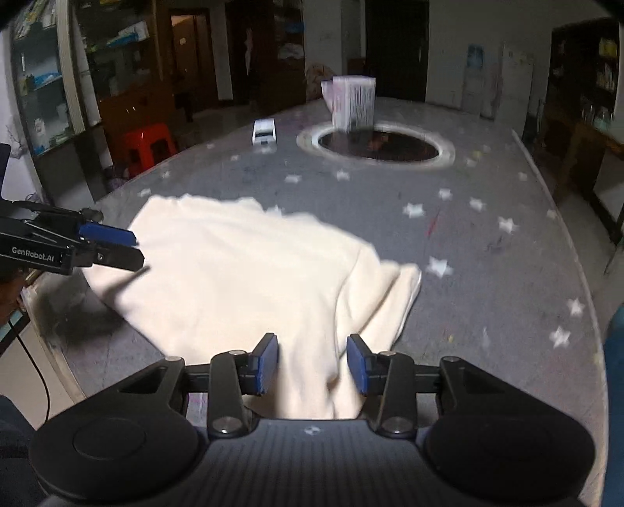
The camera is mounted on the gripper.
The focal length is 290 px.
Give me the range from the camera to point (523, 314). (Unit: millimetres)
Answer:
about 197 millimetres
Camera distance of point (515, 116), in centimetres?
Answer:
about 299.2 centimetres
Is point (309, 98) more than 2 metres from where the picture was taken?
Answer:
yes
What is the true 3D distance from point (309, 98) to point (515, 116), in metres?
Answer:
about 3.088 metres
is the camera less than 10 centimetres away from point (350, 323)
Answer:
no
